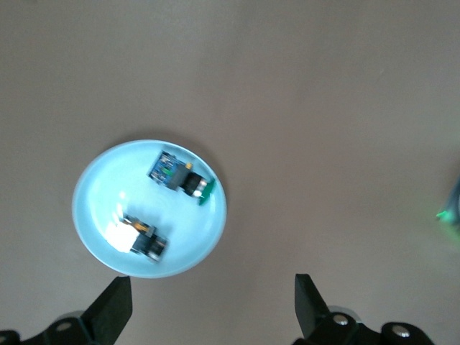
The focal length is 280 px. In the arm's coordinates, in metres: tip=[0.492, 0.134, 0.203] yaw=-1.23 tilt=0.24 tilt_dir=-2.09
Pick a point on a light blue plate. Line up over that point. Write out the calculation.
Light blue plate: pixel (94, 187)
Where the gripper would land: (199, 186)
Gap right in the picture: about -0.128 m
Gap up in the picture: about 0.001 m
Picture right, in the arm's axes = (cos(yaw), sin(yaw)) = (cos(-1.23), sin(-1.23)) = (0.334, -0.942)
Picture up, in the arm's axes = (-sin(yaw), cos(yaw)) = (0.942, 0.334)
Move = gap right * picture right + gap up * picture up = -0.128 * (0.334, -0.942) + 0.001 * (0.942, 0.334) = (-0.042, 0.121) m
New position = tip + move = (0.492, 0.134) + (-0.042, 0.121) = (0.450, 0.255) m
Length of the move = sqrt((-0.042)^2 + 0.121^2) = 0.128 m
Lined up before moving (within 0.02 m)? 0.128 >= 0.02, so no
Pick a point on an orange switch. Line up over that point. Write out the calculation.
Orange switch: pixel (144, 241)
Where the gripper would land: (199, 186)
Gap right in the picture: about -0.071 m
Gap up in the picture: about -0.067 m
Picture right, in the arm's axes = (cos(yaw), sin(yaw)) = (cos(-1.23), sin(-1.23)) = (0.334, -0.942)
Picture up, in the arm's axes = (-sin(yaw), cos(yaw)) = (0.942, 0.334)
Move = gap right * picture right + gap up * picture up = -0.071 * (0.334, -0.942) + (-0.067) * (0.942, 0.334) = (-0.087, 0.045) m
New position = tip + move = (0.492, 0.134) + (-0.087, 0.045) = (0.405, 0.179) m
Length of the move = sqrt((-0.087)^2 + 0.045^2) = 0.098 m
Lined up before moving (within 0.02 m)? 0.098 >= 0.02, so no
